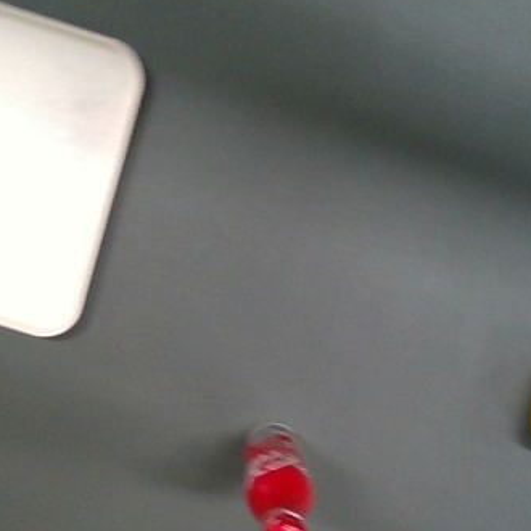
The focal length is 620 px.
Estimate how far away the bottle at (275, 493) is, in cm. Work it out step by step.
Actual size ≈ 5.1 cm
Edges: (249, 503), (311, 482)
Apparent size = √((311 − 249)² + (503 − 482)²) = 65 px
Distance from the camera = focal length × actual size / apparent size = 620 × 5.1 / 65 = 48.6 cm
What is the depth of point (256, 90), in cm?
54.3
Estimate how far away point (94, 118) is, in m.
0.55
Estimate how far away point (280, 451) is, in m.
0.52
